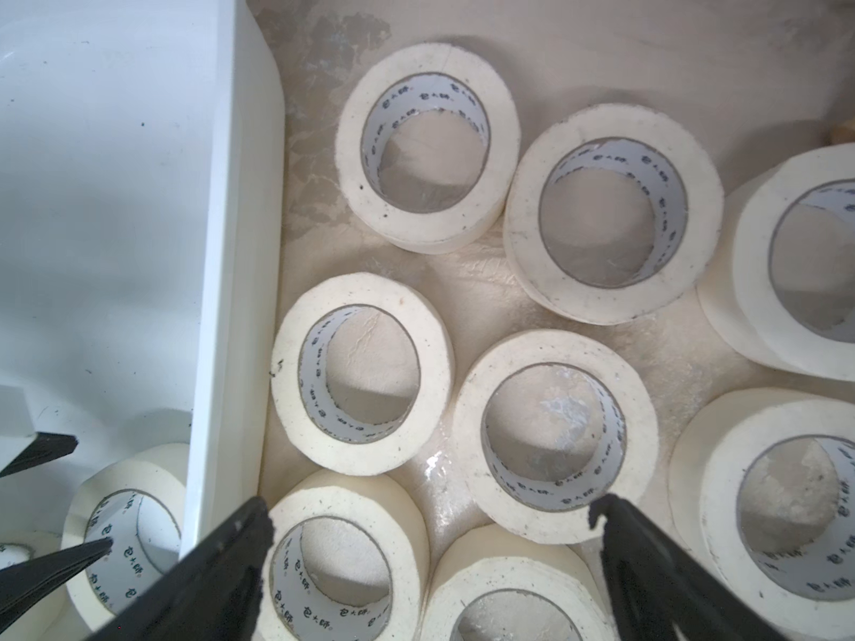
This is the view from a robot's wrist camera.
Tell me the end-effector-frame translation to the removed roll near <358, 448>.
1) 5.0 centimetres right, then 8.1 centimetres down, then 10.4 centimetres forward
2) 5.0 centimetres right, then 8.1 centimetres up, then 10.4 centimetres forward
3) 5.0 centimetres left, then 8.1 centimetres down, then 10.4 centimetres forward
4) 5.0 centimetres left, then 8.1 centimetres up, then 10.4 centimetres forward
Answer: 3)
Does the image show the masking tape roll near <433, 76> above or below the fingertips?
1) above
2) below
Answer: 1)
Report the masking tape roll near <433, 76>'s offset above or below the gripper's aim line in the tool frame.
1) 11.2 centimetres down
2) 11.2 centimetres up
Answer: 2)
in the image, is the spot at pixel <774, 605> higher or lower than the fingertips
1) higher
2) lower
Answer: 2)
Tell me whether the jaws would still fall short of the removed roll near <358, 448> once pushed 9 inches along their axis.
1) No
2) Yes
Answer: 1)
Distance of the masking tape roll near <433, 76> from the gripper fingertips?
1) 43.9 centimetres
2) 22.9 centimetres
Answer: 2)
